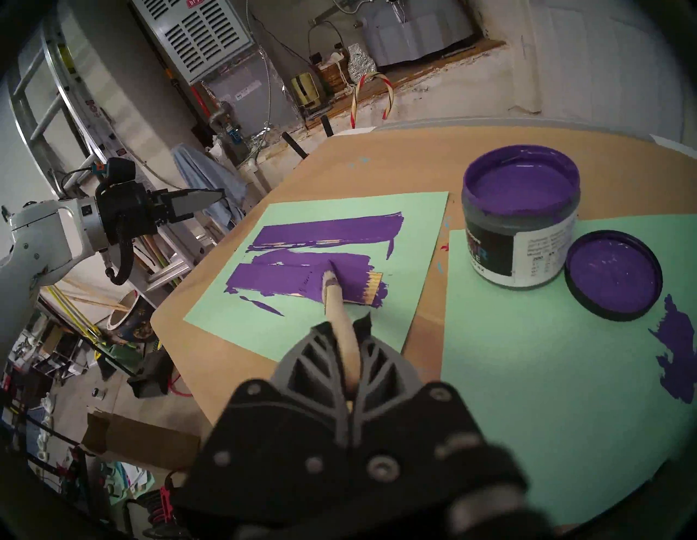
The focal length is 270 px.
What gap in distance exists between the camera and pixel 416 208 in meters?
0.282

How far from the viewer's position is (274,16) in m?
1.402

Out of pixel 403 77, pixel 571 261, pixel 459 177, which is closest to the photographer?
pixel 571 261

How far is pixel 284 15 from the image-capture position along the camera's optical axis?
4.627 ft

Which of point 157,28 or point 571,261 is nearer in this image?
point 571,261

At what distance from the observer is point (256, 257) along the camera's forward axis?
0.342 metres

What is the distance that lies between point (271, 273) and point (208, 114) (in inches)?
61.88

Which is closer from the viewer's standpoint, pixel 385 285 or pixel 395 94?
pixel 385 285

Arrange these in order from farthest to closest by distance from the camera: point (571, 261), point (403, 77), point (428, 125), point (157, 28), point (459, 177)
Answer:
1. point (403, 77)
2. point (157, 28)
3. point (428, 125)
4. point (459, 177)
5. point (571, 261)

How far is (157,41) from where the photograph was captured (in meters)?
1.217

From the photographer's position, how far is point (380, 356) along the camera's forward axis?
101 millimetres

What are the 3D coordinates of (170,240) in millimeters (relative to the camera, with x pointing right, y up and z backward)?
(-771, 100, -1097)

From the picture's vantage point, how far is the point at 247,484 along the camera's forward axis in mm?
46

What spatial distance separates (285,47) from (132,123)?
1059 mm

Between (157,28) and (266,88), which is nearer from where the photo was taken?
(157,28)

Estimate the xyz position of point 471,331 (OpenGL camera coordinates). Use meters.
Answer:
(0.087, -0.048, -0.178)

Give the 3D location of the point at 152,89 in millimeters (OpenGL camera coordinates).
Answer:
(-1023, 913, -1175)

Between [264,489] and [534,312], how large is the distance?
0.190 metres

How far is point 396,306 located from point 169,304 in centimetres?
33.3

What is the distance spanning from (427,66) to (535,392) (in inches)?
60.62

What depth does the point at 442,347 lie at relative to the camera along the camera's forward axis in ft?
0.588

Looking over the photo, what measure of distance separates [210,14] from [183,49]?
0.193 metres

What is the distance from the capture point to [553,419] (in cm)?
12.4
